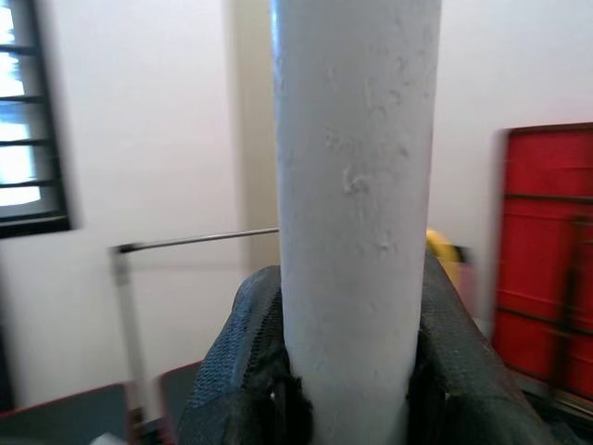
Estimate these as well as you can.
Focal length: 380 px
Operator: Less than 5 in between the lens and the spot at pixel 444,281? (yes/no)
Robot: yes
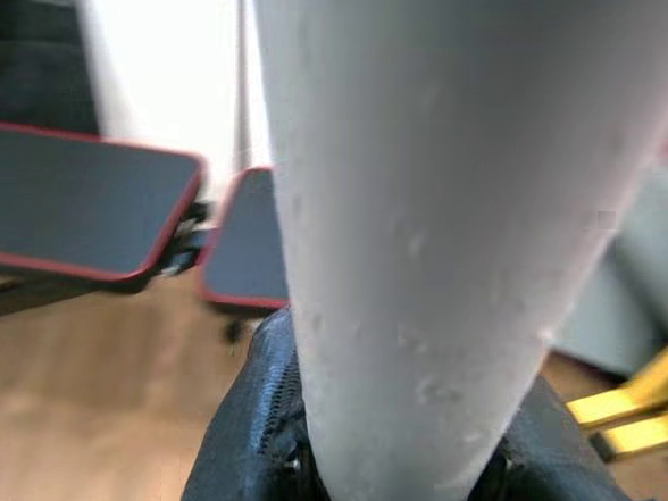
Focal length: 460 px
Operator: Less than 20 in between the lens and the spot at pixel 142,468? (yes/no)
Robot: no
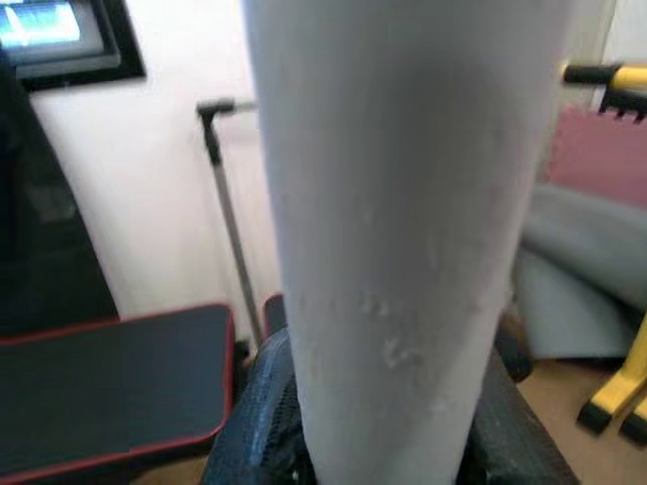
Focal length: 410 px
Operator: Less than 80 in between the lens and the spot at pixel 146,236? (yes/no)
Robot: yes
